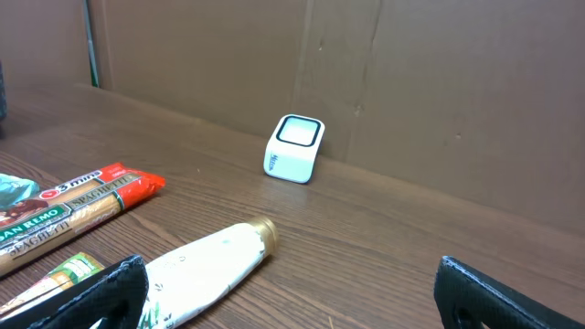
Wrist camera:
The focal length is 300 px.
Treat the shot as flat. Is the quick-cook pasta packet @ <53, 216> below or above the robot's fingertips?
above
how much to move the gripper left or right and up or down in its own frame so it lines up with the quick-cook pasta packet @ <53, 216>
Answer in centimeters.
26.2 centimeters to the left, 11.7 centimeters down
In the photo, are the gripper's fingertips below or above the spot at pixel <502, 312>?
above
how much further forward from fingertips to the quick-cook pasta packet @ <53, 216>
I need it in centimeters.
roughly 19.7 centimeters
